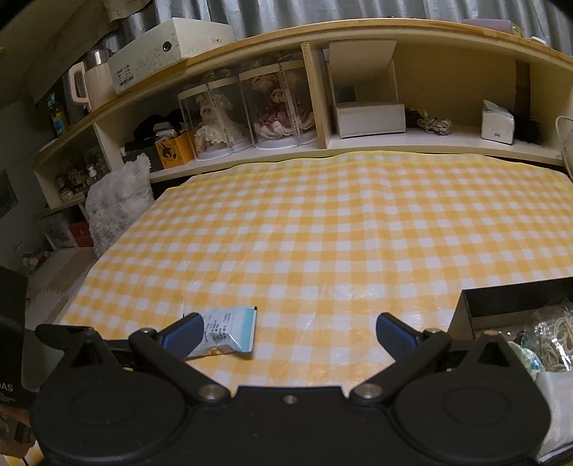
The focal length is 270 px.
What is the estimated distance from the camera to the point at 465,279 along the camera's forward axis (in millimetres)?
274

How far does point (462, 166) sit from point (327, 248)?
1.184ft

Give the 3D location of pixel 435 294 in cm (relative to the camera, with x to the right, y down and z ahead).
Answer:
(16.6, 5.2, 27.4)

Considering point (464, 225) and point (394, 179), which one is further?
point (394, 179)

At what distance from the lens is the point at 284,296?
1.036 feet

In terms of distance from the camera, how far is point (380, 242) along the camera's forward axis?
35.3cm

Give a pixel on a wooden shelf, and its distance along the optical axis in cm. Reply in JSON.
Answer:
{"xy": [322, 90], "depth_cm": 53.3}

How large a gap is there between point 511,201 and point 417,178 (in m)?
0.190

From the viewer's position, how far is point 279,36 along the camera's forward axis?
414 mm

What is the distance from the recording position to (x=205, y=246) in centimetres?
41.1

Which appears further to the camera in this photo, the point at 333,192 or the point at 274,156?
the point at 274,156

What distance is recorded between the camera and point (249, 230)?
42.1 cm

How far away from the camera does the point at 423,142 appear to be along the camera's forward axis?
1.716 feet

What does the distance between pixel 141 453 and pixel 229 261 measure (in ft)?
1.154

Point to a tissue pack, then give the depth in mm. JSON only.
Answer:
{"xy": [498, 124], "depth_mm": 460}

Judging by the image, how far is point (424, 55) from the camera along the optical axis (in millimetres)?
539

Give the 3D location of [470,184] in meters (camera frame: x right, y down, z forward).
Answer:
(0.330, -0.121, 0.405)

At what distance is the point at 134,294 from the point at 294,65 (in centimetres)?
56.9

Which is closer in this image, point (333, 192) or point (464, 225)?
point (464, 225)
